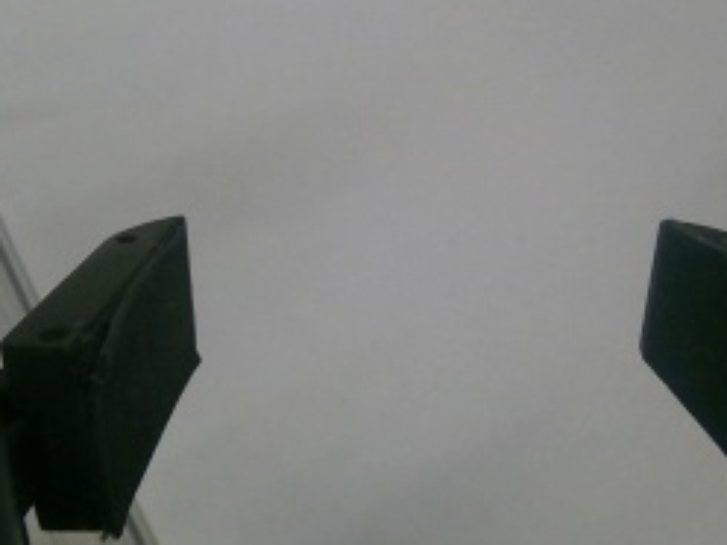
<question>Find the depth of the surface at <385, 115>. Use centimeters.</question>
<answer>26.7</answer>
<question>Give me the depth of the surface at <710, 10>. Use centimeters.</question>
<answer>36.4</answer>
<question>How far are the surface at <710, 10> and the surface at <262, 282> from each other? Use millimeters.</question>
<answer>316</answer>
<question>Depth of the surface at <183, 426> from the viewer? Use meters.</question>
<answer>0.202</answer>
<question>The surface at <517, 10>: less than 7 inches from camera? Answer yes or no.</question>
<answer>no</answer>
